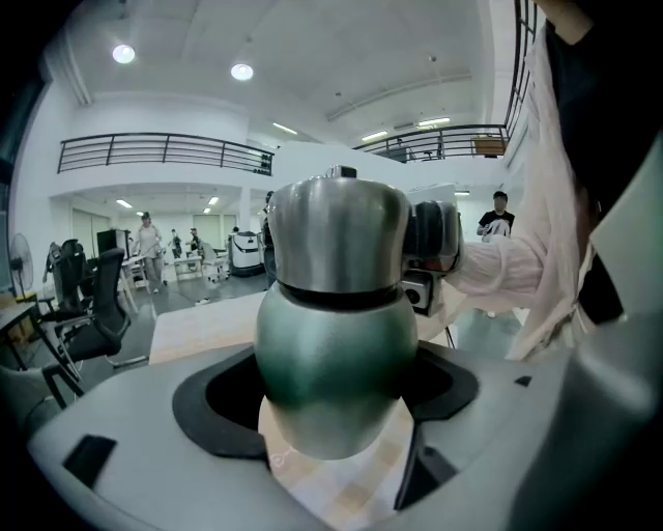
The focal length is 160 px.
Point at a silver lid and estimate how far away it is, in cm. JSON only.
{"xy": [337, 229], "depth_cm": 10.5}
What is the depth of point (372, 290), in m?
0.108
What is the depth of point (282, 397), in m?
0.107
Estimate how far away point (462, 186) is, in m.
3.104
